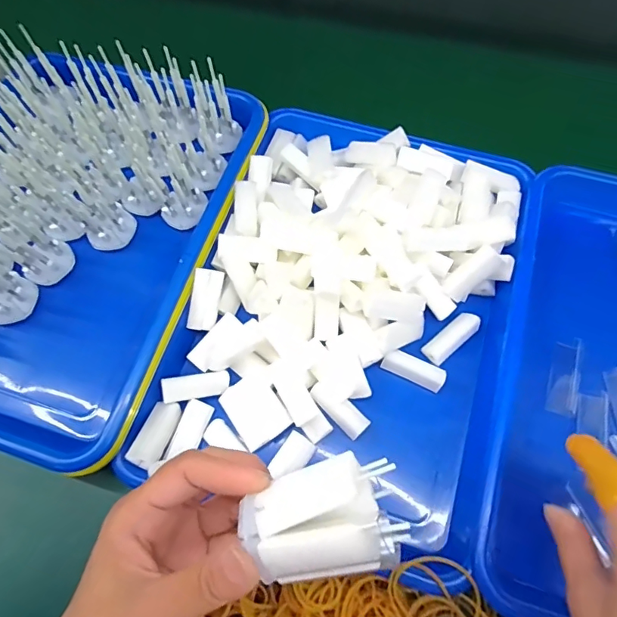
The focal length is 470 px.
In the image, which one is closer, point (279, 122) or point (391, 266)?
point (391, 266)

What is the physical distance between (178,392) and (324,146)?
231 millimetres

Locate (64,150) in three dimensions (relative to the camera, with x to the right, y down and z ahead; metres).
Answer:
(-0.205, -0.133, 0.397)

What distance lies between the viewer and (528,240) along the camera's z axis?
365 mm

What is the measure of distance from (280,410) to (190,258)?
0.128 metres

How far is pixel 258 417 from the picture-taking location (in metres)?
0.327

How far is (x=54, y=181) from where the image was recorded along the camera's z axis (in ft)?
1.264

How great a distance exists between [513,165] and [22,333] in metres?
0.417

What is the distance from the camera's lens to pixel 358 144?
40.3 centimetres

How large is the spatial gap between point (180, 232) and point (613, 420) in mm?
350

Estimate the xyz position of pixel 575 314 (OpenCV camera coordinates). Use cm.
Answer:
(20.5, 0.4, 36.3)

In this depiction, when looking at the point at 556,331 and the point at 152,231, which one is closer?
the point at 556,331

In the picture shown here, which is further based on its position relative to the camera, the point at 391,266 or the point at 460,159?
the point at 460,159

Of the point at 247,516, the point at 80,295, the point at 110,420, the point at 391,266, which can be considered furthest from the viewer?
the point at 80,295

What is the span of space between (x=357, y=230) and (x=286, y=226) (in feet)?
0.175

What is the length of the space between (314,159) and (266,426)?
0.220m

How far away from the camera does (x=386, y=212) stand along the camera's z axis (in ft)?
1.187

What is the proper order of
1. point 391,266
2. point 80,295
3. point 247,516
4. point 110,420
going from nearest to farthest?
point 247,516
point 110,420
point 391,266
point 80,295

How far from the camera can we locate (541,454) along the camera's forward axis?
327 mm

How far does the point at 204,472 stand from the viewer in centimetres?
22.4

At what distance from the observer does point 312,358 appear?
1.080ft

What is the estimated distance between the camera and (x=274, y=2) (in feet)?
4.516

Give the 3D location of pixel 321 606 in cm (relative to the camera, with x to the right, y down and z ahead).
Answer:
(0.8, 16.9, 26.9)
